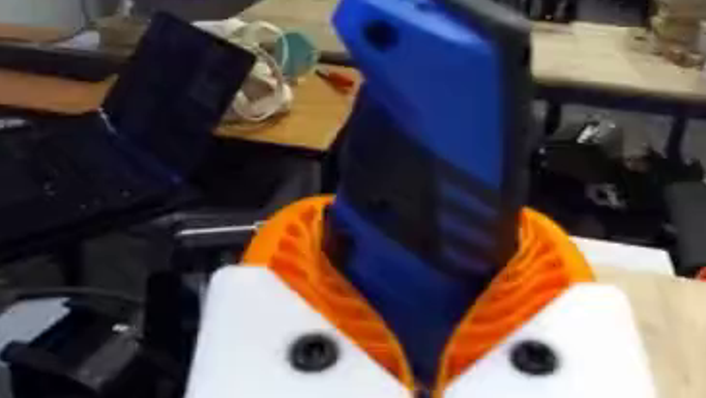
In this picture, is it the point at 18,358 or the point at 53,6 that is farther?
the point at 53,6

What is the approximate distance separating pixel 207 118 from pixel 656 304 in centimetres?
61.3

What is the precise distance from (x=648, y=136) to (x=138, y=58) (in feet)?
8.981

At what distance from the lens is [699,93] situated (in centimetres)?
201.2

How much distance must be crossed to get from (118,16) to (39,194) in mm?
1309

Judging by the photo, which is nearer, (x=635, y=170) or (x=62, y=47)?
(x=62, y=47)

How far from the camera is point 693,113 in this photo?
2008mm

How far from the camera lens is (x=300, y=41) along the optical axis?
173.4 cm

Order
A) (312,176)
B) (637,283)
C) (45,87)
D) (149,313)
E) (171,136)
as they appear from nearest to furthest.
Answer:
1. (149,313)
2. (637,283)
3. (171,136)
4. (312,176)
5. (45,87)

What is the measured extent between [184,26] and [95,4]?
1.687 metres

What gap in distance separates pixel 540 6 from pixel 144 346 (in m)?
2.655

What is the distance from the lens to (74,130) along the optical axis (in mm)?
1099

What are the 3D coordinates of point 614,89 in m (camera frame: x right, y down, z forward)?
(0.779, -0.326, 2.044)

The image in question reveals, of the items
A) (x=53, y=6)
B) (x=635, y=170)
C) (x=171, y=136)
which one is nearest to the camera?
(x=171, y=136)

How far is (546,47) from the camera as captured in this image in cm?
239.0

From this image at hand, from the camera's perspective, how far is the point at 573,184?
263.7 cm

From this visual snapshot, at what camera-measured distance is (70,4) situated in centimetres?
284.5

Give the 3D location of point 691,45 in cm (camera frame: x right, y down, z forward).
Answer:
(118.7, -53.9, 237.3)

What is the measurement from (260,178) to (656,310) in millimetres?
920

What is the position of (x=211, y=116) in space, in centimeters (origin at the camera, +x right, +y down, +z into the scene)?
(-18.6, -11.0, 95.2)

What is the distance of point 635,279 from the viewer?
866 millimetres

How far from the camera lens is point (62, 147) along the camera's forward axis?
3.423ft

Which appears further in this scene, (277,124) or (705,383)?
(277,124)
